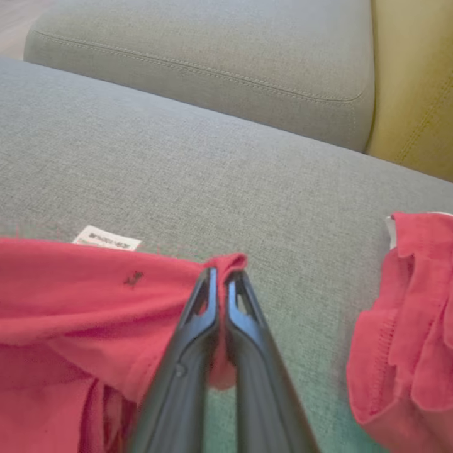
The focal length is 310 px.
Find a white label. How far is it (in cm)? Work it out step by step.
Location: (93, 236)
Opposite edges: (79, 234), (141, 241)
Apparent size = √((141 - 79)² + (241 - 234)²) = 62 px
True size ≈ 3.5 cm
Depth = focal length × true size / apparent size = 310 × 3.5 / 62 = 17.5 cm
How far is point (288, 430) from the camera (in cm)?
5.3
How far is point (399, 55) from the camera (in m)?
0.427
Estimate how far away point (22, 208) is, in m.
0.183
